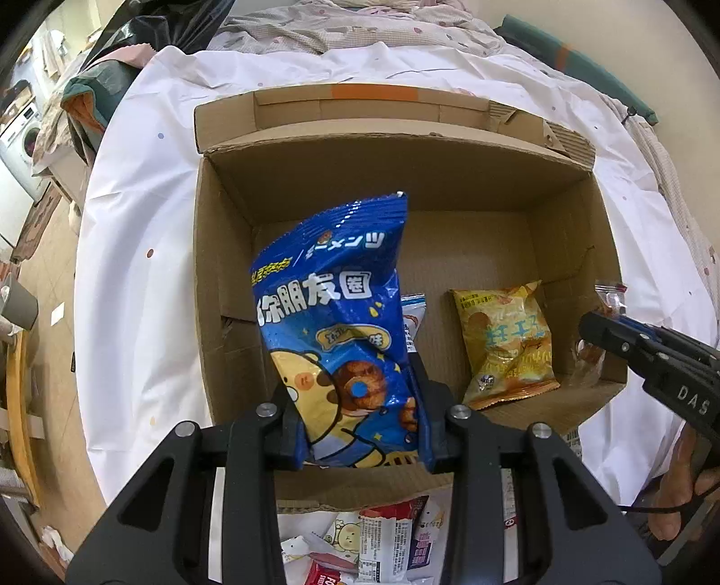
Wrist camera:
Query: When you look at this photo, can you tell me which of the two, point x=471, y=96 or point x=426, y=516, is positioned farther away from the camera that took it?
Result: point x=471, y=96
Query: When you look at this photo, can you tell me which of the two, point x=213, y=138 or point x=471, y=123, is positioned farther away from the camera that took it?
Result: point x=471, y=123
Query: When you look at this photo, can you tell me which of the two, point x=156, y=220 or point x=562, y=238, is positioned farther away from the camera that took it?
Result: point x=156, y=220
